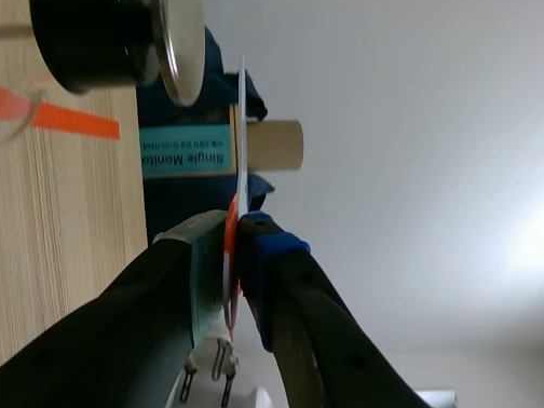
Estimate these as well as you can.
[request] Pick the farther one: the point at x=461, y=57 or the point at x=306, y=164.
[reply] point at x=306, y=164
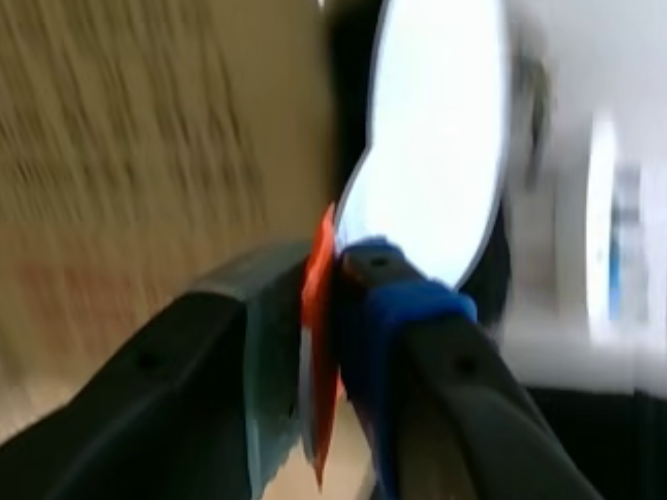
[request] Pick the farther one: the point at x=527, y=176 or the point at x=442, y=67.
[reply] point at x=527, y=176
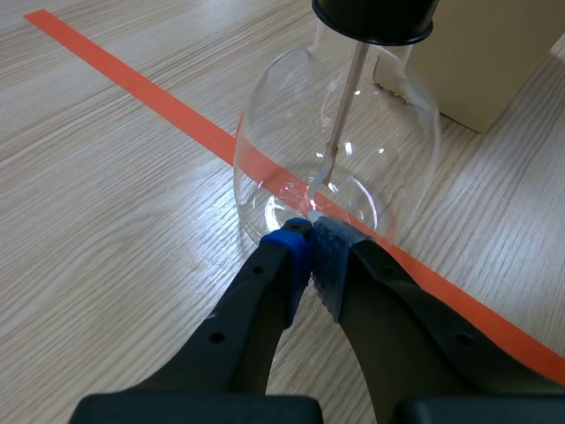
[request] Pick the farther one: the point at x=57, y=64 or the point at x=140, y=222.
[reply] point at x=57, y=64
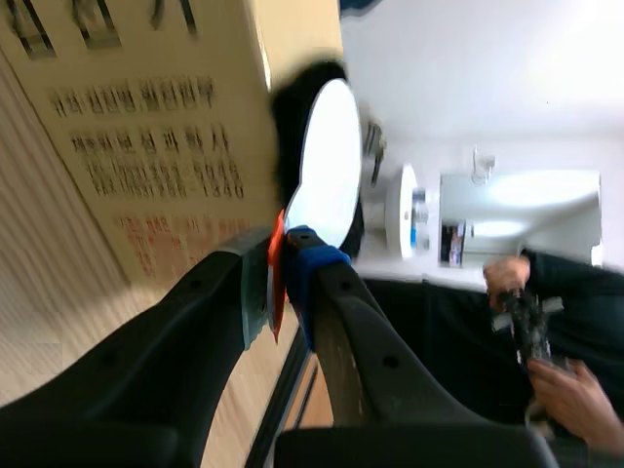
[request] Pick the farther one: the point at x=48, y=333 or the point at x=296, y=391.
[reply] point at x=296, y=391
